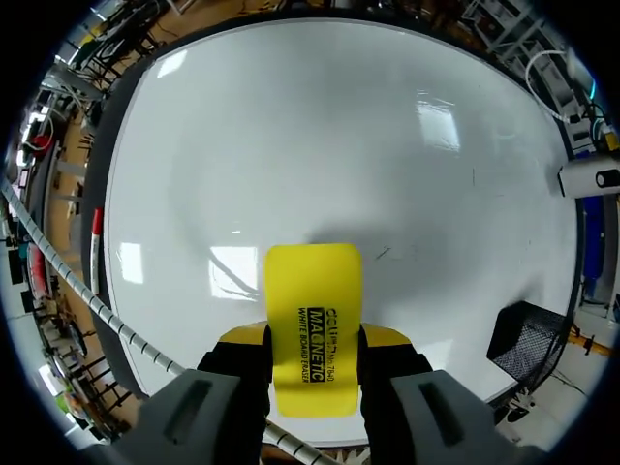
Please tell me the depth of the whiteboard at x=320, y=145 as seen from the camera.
16.0cm
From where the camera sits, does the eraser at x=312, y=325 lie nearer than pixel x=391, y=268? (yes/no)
Yes
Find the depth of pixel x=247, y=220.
16.2cm
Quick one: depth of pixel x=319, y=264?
9.6cm
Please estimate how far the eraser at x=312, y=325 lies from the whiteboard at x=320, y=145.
13.7cm
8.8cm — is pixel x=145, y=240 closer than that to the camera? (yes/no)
No
